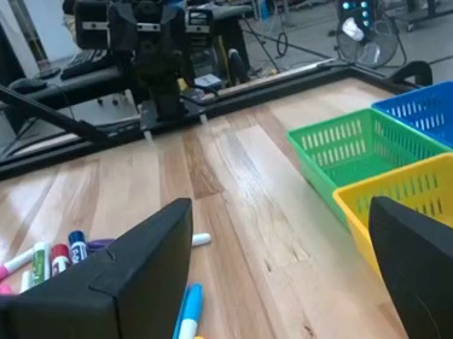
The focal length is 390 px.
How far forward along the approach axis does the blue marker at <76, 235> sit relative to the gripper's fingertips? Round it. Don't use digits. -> twenty-seven centimetres
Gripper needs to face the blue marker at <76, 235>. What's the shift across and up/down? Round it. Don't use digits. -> left nineteen centimetres / down nineteen centimetres
